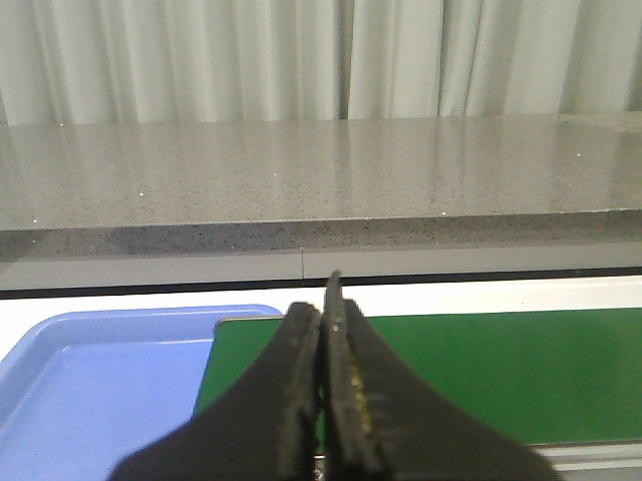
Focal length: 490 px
(1) In three-dimensional space, how far apart are the spot at x=510, y=323 and the blue tray at x=91, y=372? No need to be exact.
Solution: Approx. 15 in.
(2) What is the depth value of the spot at x=430, y=208? No need to be exact.
Solution: Approx. 25 in.
(3) how much behind the blue tray at x=91, y=372 is the spot at x=14, y=87
No need to be exact.
Solution: Approx. 22 in.
(4) Distance of the spot at x=510, y=323 from the lens? No need to be exact.
Solution: Approx. 17 in.
